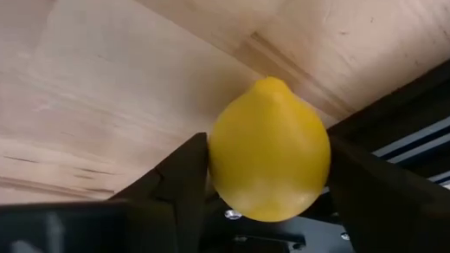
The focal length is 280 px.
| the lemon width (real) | 4 centimetres |
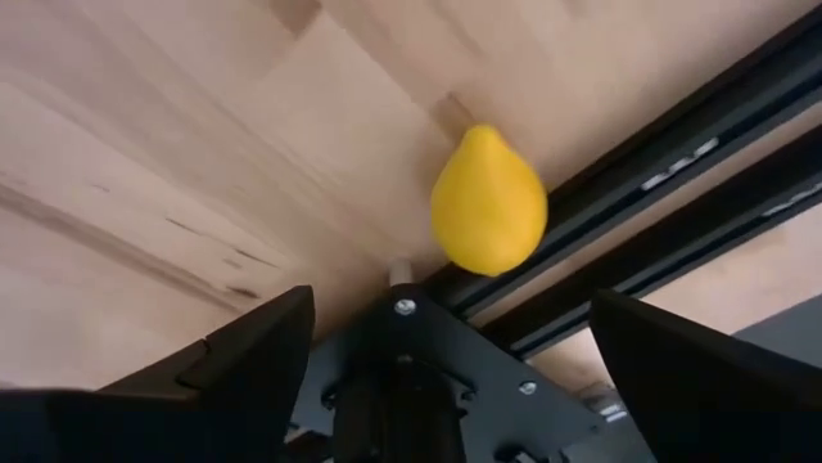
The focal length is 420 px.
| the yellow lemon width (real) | 4 centimetres |
